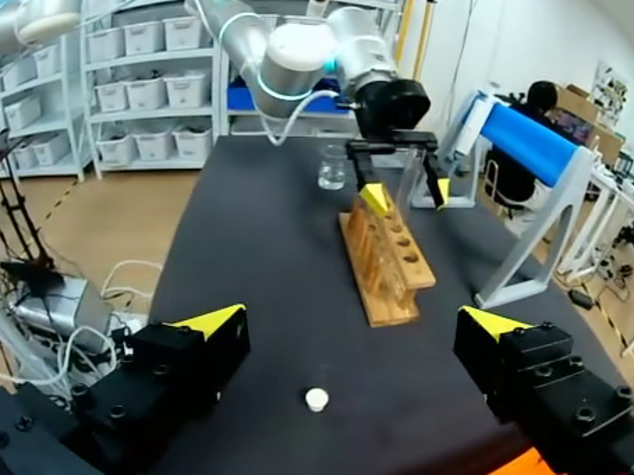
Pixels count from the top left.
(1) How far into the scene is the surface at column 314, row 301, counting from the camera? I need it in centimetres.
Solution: It's 40.4 centimetres away.
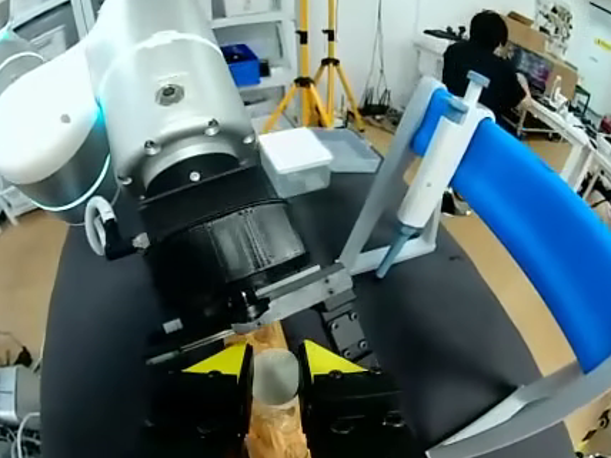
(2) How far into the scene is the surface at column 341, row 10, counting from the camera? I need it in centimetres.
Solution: It's 187.1 centimetres away.
